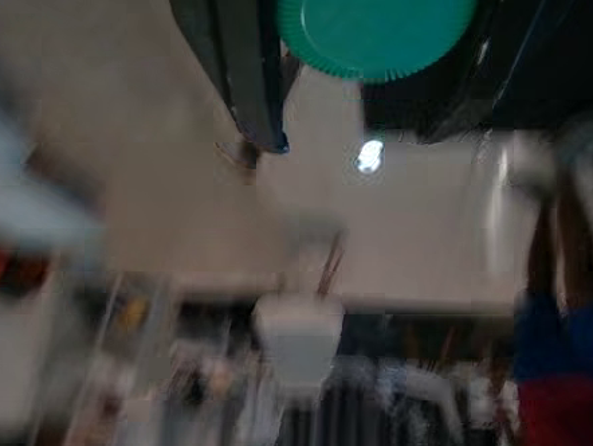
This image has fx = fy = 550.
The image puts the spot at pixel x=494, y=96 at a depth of 6.9 cm.
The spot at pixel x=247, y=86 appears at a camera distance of 7.5 cm.
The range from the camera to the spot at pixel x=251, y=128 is 7.9 cm.
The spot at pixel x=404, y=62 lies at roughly 7.0 cm from the camera.
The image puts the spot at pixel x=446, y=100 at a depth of 7.3 cm.
